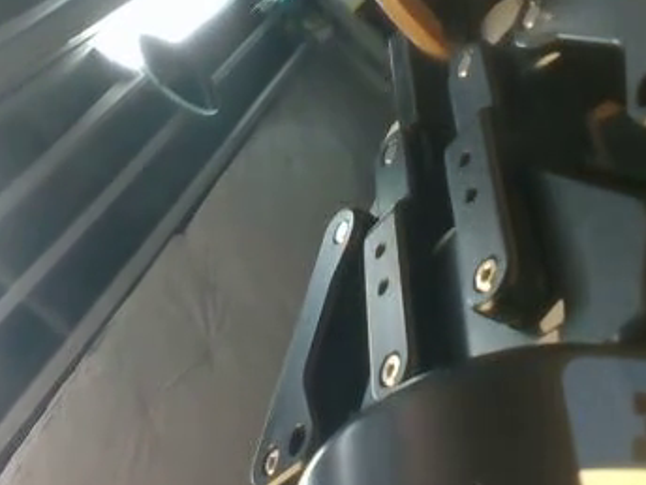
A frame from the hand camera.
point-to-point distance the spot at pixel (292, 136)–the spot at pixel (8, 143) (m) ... 0.91
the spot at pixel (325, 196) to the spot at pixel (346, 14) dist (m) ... 0.78
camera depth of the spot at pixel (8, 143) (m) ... 2.65
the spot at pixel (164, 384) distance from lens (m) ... 2.42
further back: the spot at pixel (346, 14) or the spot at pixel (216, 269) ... spot at pixel (346, 14)
